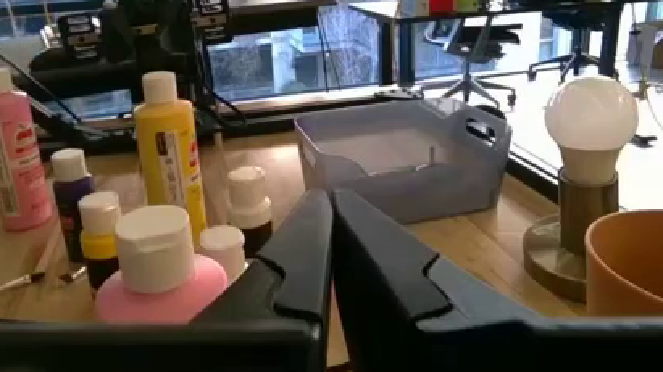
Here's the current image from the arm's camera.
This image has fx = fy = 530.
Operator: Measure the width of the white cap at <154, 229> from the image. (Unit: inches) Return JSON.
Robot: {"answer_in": 1.0}
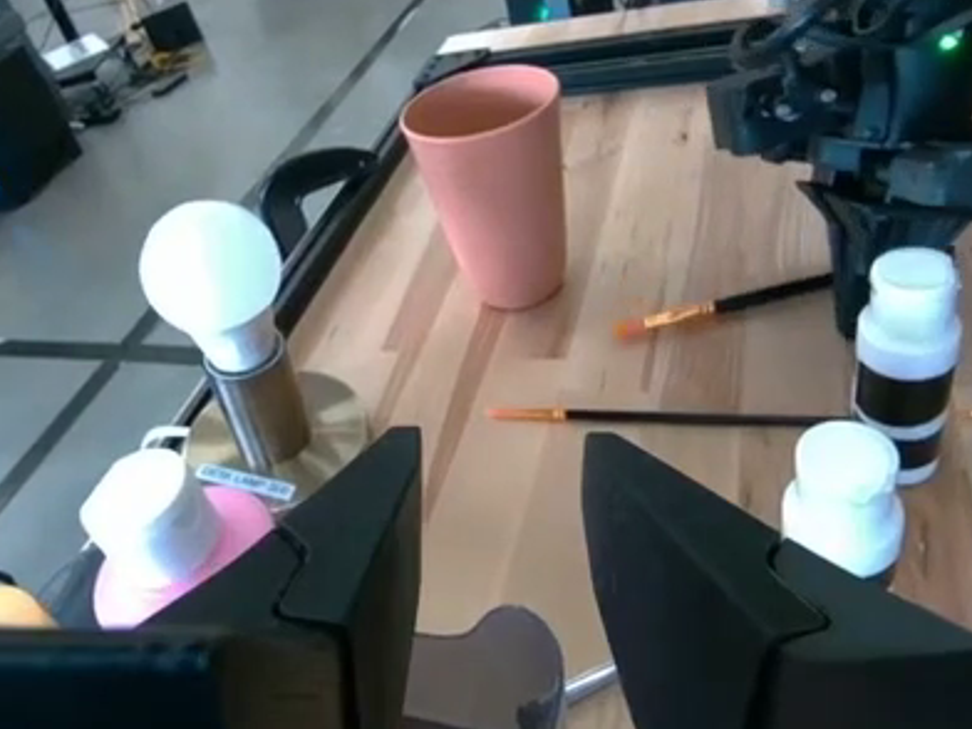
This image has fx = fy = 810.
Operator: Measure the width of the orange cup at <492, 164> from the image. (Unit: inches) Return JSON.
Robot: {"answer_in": 2.8}
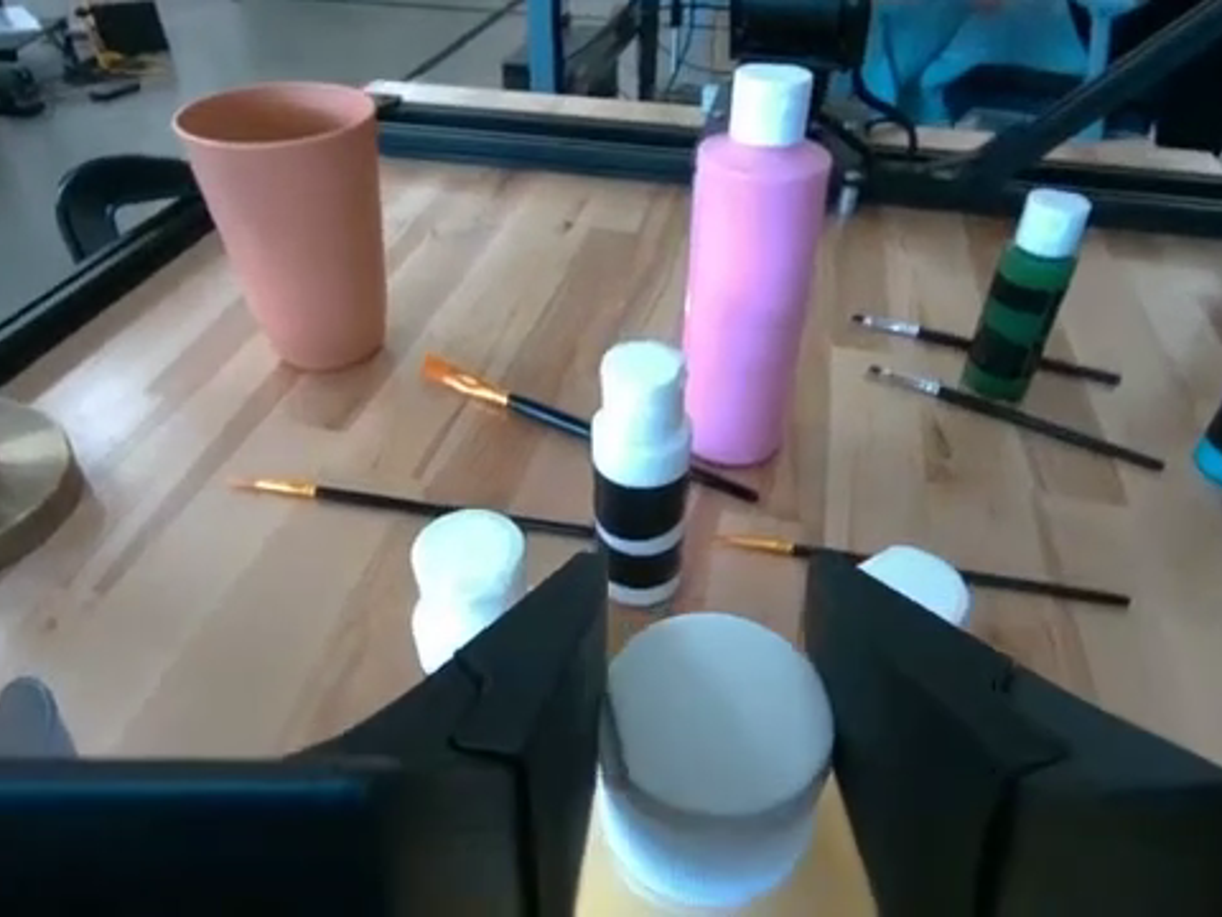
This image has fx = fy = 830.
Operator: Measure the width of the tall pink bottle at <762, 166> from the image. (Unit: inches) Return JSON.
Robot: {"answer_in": 1.9}
